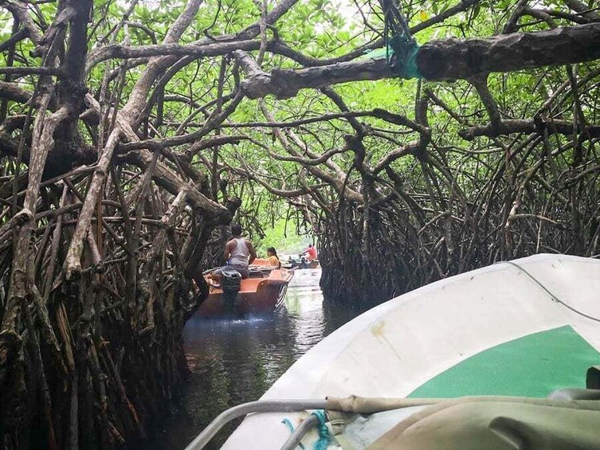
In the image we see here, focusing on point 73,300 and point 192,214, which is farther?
point 192,214

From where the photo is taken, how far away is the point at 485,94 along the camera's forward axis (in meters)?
3.40

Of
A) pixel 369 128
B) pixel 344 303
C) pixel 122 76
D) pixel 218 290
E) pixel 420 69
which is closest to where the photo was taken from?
pixel 420 69

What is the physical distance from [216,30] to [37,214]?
2390 mm

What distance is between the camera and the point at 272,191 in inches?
317

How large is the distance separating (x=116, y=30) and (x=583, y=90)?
3569mm

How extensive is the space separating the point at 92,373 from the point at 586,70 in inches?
183

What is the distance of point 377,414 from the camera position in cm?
129

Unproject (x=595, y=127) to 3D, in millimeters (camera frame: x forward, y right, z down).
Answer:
(4068, 2250, -740)

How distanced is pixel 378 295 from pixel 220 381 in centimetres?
417

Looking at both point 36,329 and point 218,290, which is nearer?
point 36,329

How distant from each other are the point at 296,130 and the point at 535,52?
6377 millimetres

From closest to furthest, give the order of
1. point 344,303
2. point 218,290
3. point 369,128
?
point 369,128, point 218,290, point 344,303

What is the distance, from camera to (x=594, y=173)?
4.51 m

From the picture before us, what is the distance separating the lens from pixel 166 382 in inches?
171

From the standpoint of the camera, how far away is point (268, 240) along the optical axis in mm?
23216

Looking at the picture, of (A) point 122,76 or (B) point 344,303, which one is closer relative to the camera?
(A) point 122,76

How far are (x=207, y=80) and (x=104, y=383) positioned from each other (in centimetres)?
370

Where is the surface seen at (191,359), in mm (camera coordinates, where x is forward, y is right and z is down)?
(6146, -1248, 1551)

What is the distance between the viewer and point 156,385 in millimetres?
4021

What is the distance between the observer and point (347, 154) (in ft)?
31.4

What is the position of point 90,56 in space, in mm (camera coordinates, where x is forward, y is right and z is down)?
(3128, -1229, -986)

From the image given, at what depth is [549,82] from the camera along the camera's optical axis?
16.4 ft
